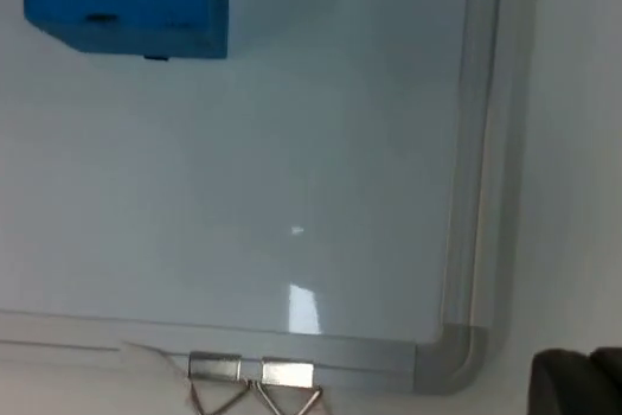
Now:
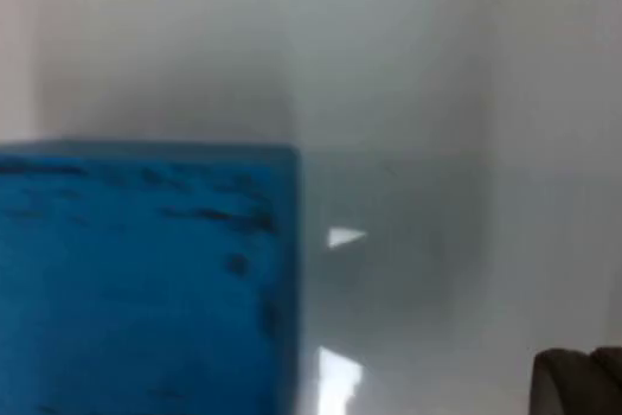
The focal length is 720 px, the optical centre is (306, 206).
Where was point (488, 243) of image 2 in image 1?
out of view
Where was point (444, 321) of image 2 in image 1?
[325, 30]
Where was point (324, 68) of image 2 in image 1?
out of view
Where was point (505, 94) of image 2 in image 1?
out of view
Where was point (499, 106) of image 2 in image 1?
out of view
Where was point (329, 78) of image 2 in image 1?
out of view
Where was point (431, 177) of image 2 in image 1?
out of view
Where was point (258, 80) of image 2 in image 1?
out of view
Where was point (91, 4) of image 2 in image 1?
out of view
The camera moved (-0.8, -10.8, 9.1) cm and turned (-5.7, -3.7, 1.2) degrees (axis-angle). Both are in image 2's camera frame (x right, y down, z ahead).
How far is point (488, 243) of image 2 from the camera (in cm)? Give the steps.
Same point in image 1: out of view, so can't triangulate
Depth ≈ 14.5 cm
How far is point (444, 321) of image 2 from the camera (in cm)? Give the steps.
Same point in image 1: (325, 30)
Lens distortion: small
With the camera's turn undone = (325, 30) rotated by (5.7, 3.7, -1.2) degrees = (368, -50)
Shift in y = -50 − 321 = -371 px
Pixels from centre = -50 − 206 = -256 px
Depth = (focal length × move down − pixels from centre × move ahead) / shift = (720 × (-10.8) − (-256) × 9.1) / (-371) = (-7776 − (-2329.6)) / (-371) = -5446.4 / (-371) = 14.7 cm
